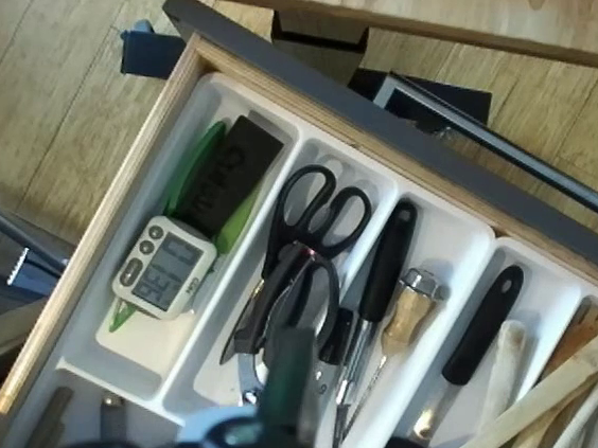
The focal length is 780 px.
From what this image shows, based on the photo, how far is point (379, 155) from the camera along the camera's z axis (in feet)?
2.127

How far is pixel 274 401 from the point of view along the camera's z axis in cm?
12.9

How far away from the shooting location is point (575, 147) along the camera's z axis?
1448mm

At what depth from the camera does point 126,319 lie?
2.319 feet

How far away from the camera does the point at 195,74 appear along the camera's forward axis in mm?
661

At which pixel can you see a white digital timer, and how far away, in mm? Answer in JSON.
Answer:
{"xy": [163, 267], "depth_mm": 680}

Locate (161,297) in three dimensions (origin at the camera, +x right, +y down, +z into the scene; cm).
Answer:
(-11.7, 6.4, 68.4)

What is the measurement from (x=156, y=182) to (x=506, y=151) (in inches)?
11.53

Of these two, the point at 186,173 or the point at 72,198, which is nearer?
the point at 186,173

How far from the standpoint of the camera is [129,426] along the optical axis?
2.321 ft

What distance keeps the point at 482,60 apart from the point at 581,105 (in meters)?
0.206

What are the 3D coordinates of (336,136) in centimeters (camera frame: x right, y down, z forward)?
(3.3, -7.3, 66.0)

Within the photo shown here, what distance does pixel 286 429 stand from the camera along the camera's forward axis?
121 mm

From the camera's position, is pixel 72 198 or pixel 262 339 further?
pixel 72 198

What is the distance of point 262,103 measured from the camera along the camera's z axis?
2.216 ft

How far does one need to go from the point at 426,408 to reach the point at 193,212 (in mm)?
278

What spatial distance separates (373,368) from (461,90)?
84.3 centimetres

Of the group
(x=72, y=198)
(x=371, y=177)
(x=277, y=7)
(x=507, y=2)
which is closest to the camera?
(x=507, y=2)
